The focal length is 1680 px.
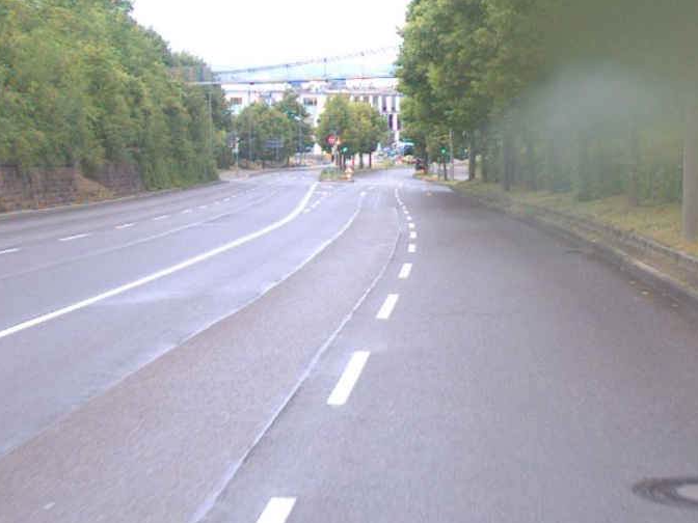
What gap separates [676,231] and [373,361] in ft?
48.6

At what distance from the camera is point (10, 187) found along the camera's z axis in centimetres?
4550

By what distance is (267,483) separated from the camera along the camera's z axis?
8.18 meters

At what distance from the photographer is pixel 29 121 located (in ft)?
155

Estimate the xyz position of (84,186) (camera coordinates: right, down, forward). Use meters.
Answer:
(-9.10, -2.52, 59.10)

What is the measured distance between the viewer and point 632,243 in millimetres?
28421

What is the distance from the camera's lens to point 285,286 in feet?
68.6

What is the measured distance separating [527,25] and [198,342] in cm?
2226

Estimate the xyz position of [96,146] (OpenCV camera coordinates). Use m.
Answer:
(-9.42, -4.12, 63.89)

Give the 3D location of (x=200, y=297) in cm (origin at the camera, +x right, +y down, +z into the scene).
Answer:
(-164, 37, 1904)

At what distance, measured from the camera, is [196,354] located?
1329cm

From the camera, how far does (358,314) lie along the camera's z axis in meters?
17.2

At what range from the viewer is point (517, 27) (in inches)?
1400

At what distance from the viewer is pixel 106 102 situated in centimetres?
6622
